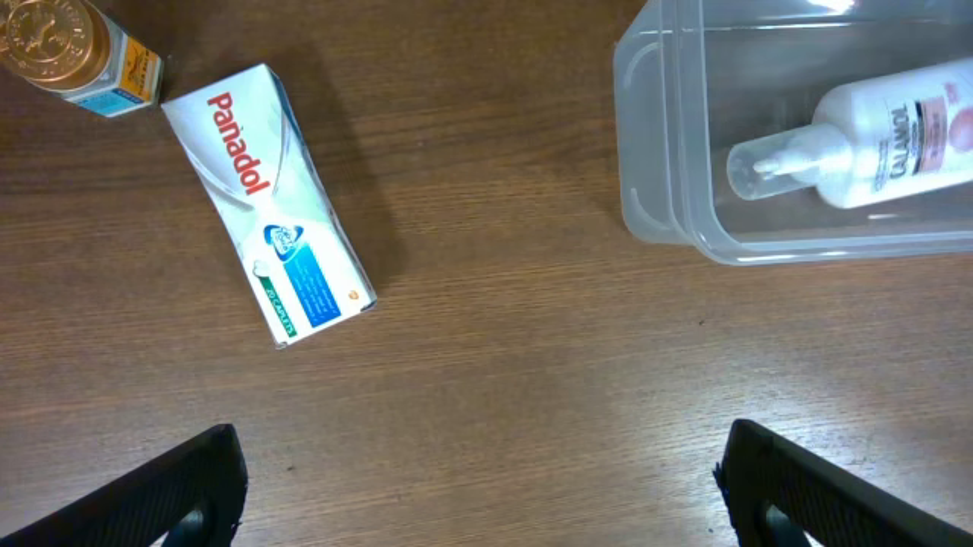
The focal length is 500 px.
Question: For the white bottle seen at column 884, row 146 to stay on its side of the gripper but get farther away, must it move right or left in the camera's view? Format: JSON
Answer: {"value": "right"}

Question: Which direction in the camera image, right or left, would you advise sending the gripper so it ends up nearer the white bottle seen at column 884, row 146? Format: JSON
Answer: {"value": "right"}

